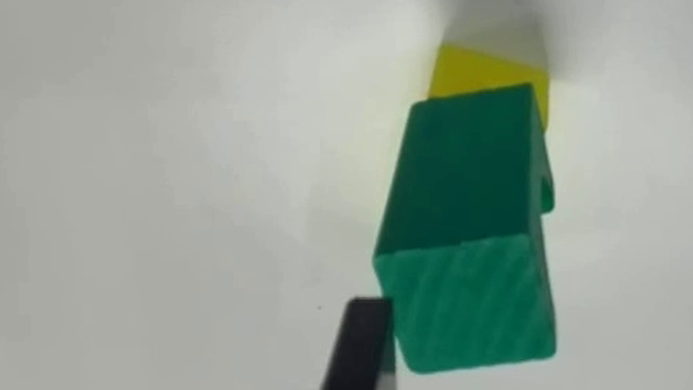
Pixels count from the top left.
Which half of a mirrored copy of this photo contains the green notched block at (461,261), left or right? left
In OpenGL-style texture coordinates with v = 0 at the bottom of the image, which has the smaller v, the yellow block at (473,70) or the green notched block at (461,261)? the green notched block
